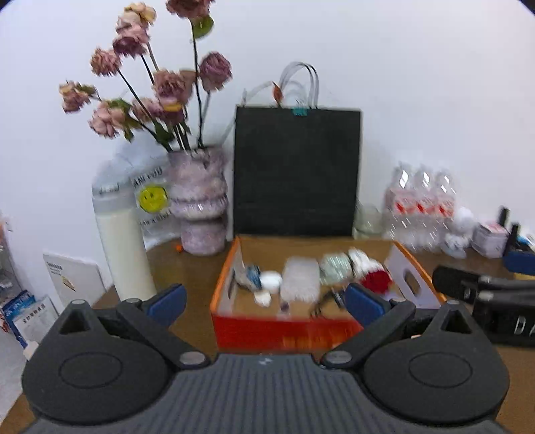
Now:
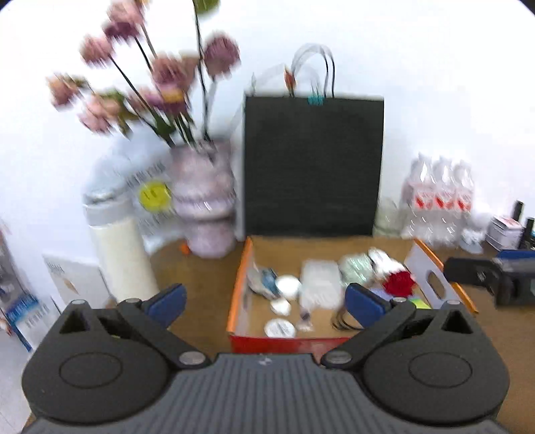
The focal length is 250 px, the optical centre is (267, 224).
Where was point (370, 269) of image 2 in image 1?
[349, 268]
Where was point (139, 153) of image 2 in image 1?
[140, 157]
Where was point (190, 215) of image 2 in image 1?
[185, 215]
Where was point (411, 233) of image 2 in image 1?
[392, 236]
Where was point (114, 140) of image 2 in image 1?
[119, 145]
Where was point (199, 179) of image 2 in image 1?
[193, 183]
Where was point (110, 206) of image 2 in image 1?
[116, 198]
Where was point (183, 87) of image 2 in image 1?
[181, 99]
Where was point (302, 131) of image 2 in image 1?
[287, 140]
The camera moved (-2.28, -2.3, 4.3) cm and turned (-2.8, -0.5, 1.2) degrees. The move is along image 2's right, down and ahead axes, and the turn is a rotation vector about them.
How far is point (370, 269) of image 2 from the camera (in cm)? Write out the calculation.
Match in image 1: (349, 268)
Lens distortion: too large to triangulate
Estimated depth ≈ 40.3 cm
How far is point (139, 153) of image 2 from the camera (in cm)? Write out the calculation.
Match in image 1: (140, 157)
Lens distortion: too large to triangulate
Estimated depth ≈ 52.6 cm
